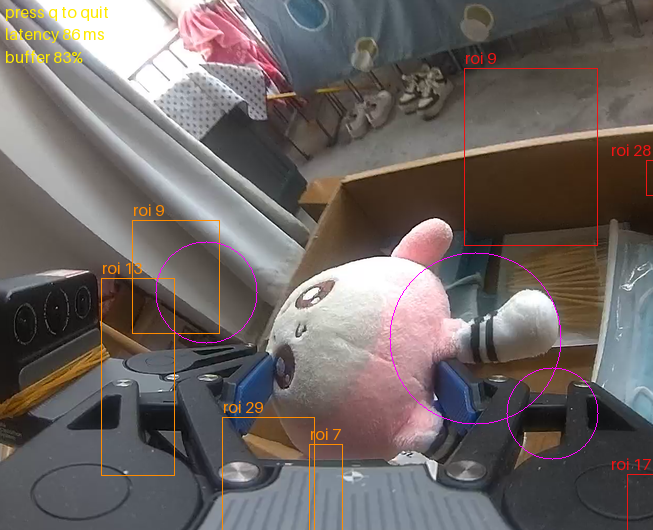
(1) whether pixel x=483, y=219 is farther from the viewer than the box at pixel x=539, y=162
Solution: yes
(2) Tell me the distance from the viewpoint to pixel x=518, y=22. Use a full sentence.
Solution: The camera sees pixel x=518, y=22 at a depth of 118.4 cm.
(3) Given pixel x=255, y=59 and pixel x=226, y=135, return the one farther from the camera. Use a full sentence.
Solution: Of pixel x=255, y=59 and pixel x=226, y=135, the one sitting further away is pixel x=255, y=59.
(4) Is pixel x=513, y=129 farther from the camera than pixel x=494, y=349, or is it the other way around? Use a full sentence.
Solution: Depth comparison of pixel x=513, y=129 and pixel x=494, y=349: the farther is pixel x=513, y=129.
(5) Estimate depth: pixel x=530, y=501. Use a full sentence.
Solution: The distance from the camera to pixel x=530, y=501 is 4.7 cm.
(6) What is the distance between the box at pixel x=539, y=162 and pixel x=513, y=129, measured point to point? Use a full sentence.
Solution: distance from the box at pixel x=539, y=162 to pixel x=513, y=129 is roughly 104.6 cm
